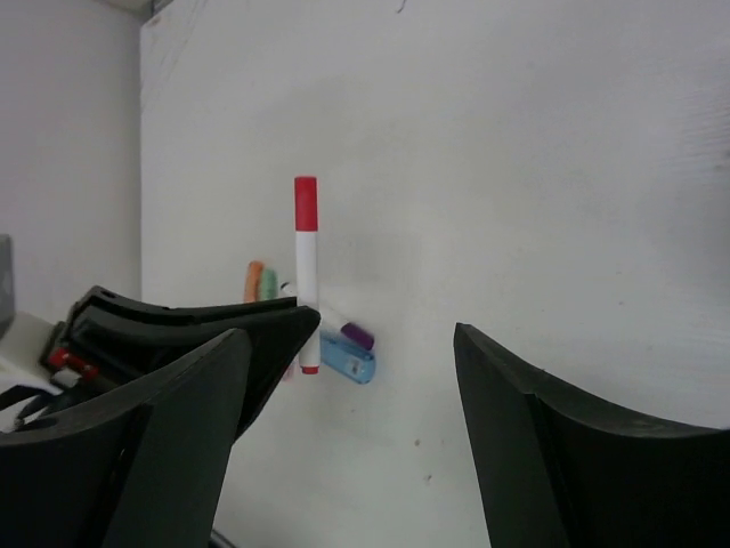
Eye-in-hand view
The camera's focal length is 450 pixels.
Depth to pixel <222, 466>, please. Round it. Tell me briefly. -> Along the camera's viewing axis, pixel <222, 466> is 5 in out.
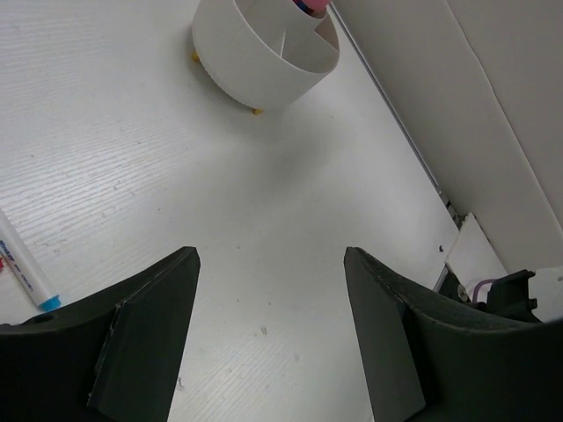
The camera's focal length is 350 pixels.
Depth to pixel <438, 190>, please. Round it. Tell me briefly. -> Along the camera's viewing axis, pixel <438, 190> is 27 in out.
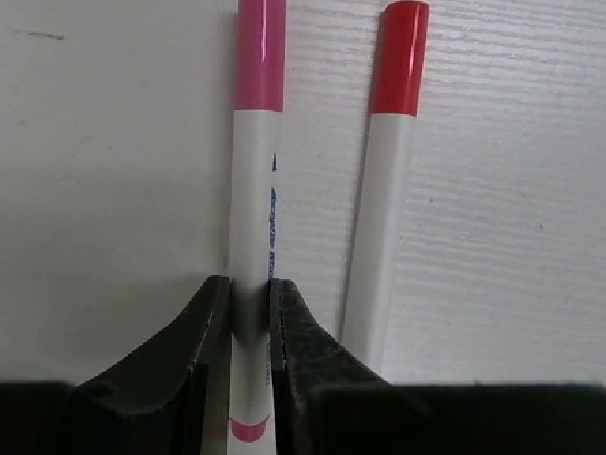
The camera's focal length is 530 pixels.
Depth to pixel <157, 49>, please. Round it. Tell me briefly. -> Along the camera's viewing axis, pixel <157, 49> is 6 in out.
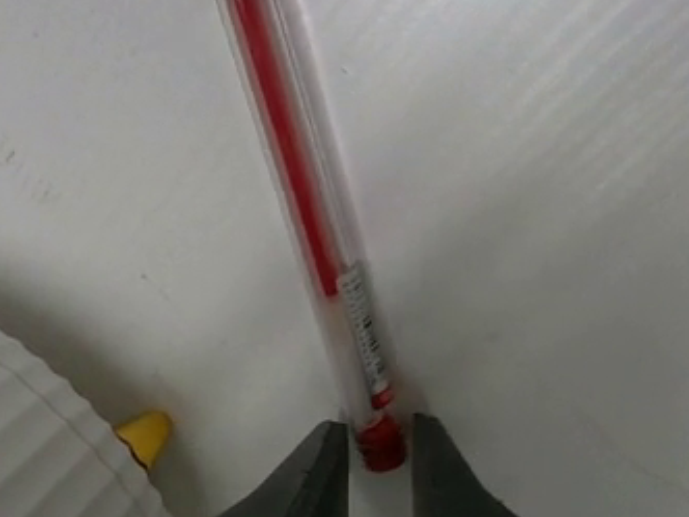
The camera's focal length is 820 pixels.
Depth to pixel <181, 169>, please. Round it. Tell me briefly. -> Along the camera's viewing axis, pixel <181, 169> is 6 in out.
